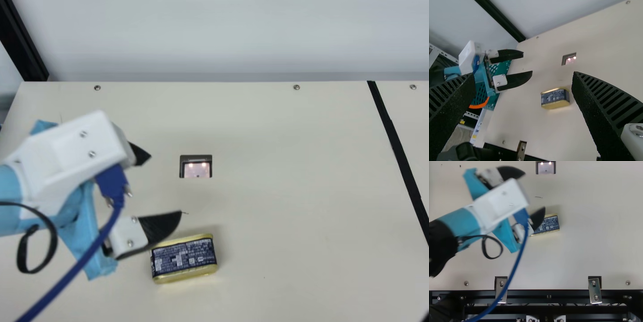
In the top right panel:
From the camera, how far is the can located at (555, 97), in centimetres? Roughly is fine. approximately 48 centimetres
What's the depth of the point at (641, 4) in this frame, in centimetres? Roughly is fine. approximately 51 centimetres
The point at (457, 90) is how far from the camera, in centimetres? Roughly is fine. approximately 9 centimetres
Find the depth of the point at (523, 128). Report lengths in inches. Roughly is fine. approximately 23 inches
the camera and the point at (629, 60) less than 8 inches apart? no
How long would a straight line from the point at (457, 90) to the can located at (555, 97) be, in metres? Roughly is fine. approximately 0.41 metres
